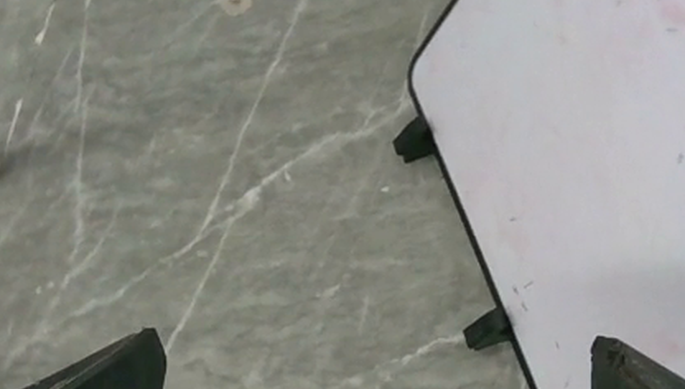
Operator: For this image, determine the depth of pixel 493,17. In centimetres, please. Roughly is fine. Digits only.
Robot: 45
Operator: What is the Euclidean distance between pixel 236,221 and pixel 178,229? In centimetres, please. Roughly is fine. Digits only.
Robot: 5
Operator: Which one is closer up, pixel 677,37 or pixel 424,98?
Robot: pixel 677,37
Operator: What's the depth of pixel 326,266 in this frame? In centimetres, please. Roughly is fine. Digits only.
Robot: 50
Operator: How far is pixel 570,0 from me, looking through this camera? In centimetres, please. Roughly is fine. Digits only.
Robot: 40
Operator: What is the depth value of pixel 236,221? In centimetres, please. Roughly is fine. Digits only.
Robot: 54
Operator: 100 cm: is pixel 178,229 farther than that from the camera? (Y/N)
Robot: N
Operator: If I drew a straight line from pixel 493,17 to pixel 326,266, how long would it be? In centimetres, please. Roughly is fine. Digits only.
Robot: 20
